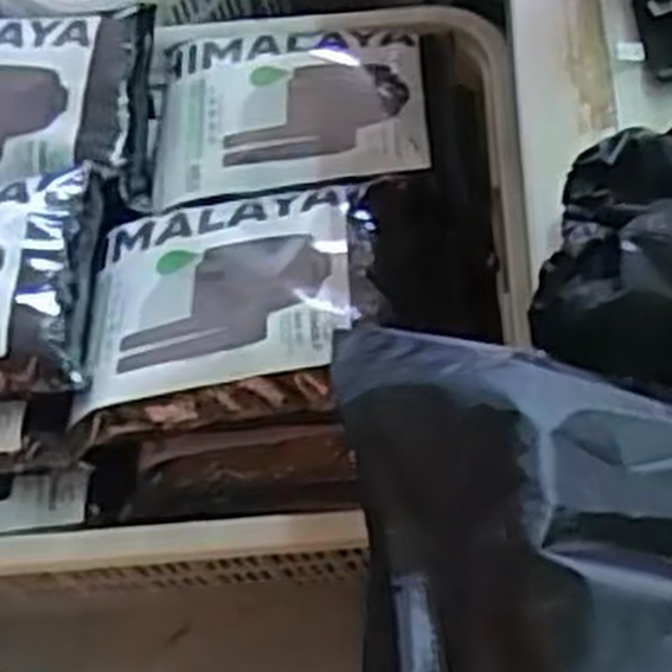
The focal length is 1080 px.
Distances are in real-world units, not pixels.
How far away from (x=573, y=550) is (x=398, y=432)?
0.291 feet

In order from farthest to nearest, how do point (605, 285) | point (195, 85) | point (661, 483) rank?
point (195, 85) → point (605, 285) → point (661, 483)

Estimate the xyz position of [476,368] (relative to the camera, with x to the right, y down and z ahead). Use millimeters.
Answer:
(50, 11, 382)

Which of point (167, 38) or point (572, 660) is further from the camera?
point (167, 38)

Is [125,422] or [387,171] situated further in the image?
[387,171]

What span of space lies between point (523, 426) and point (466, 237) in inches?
34.36

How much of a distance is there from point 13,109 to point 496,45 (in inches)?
19.31

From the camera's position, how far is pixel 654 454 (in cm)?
34.6

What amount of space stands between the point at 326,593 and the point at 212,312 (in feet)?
1.296

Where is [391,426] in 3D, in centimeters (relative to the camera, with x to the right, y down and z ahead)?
(2.0, 3.2, 39.0)

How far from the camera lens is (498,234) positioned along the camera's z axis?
1090mm

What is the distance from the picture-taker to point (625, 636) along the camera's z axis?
11.73 inches

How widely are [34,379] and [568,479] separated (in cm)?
67.9

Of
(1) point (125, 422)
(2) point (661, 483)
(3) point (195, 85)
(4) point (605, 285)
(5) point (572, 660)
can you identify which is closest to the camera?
(5) point (572, 660)

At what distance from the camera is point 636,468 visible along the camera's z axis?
342 mm

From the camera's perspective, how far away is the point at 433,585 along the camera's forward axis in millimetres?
364

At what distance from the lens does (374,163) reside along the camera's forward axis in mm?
1020

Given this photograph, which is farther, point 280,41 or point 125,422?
point 280,41

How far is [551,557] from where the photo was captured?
0.316m

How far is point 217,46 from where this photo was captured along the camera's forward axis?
3.717ft

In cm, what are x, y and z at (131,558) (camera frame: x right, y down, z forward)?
(-16.6, 18.4, 95.3)

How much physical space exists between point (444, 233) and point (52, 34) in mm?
454

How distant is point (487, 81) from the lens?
1125mm
